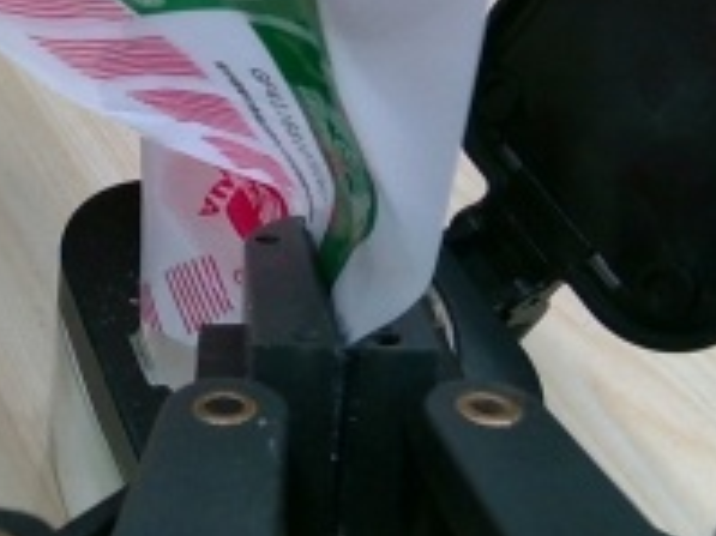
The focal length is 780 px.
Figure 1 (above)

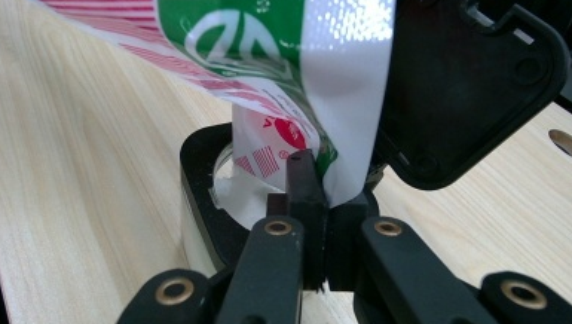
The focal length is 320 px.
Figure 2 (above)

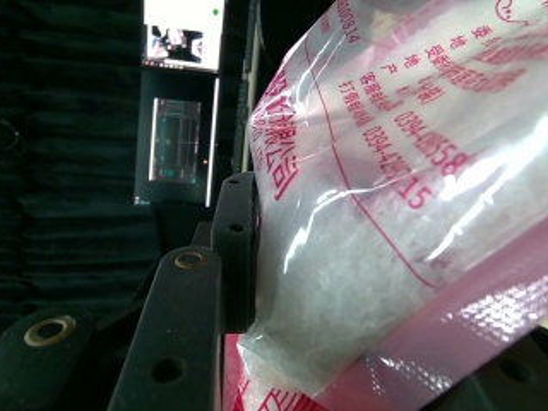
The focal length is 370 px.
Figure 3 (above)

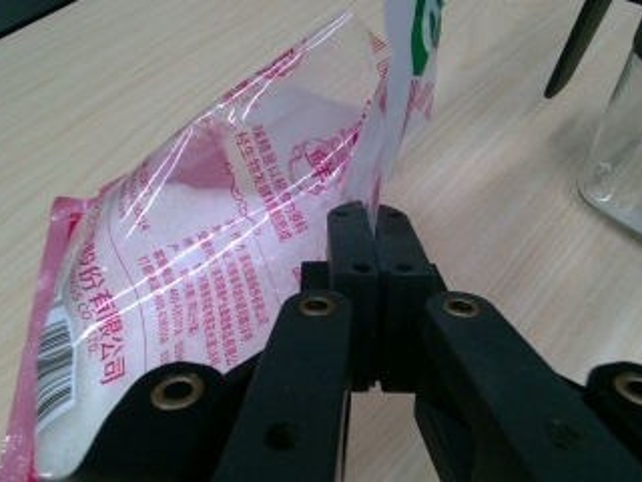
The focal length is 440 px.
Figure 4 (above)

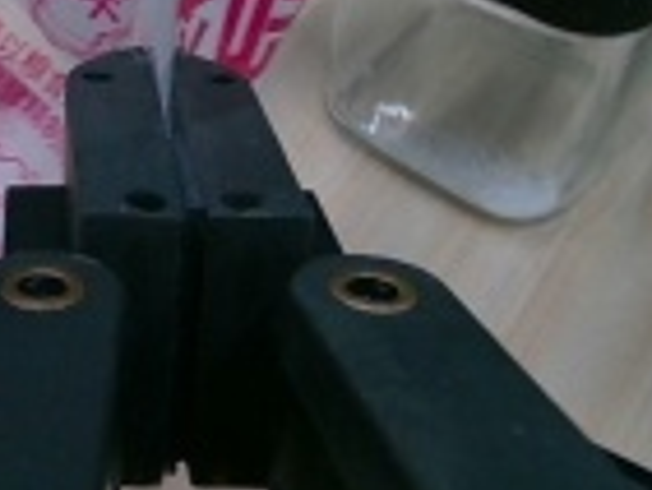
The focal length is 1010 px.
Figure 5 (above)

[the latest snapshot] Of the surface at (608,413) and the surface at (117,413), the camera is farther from the surface at (608,413).
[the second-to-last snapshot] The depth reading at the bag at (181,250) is 191 mm.
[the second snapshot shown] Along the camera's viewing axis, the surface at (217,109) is 273 mm out.
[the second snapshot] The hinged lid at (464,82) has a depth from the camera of 119 mm.
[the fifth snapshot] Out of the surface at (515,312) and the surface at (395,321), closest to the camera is the surface at (395,321).
